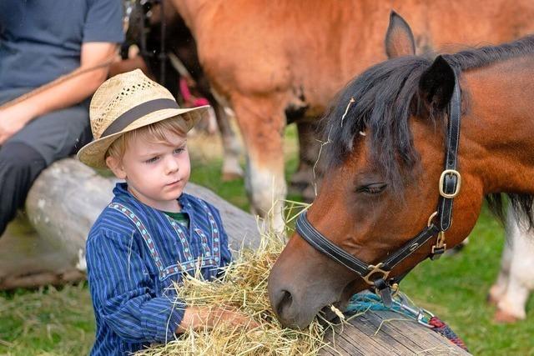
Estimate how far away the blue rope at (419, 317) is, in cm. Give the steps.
Edge pixels: (346, 307), (464, 344)
Real span ≈ 38.5 cm
Span in the image = √((464 - 346)² + (344 - 307)²) = 124 px
Focal length ≈ 1610 px
Depth = focal length · real span / span in the image = 1610 · 38.5 / 124 = 499.9 cm
